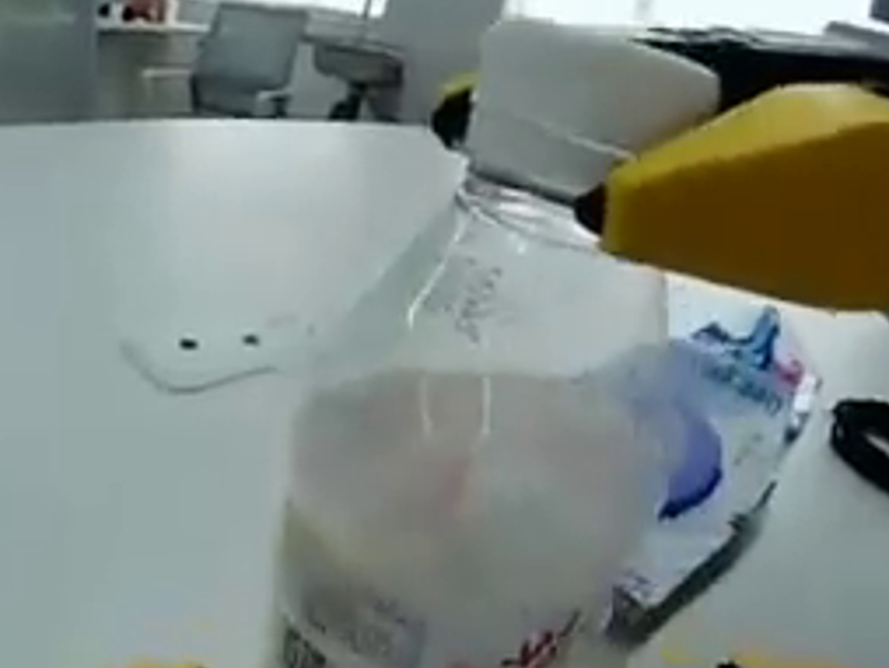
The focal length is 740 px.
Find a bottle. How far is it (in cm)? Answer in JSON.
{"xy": [481, 470], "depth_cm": 9.0}
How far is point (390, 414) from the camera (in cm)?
9.3
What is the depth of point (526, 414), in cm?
9.0
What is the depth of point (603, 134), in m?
0.086
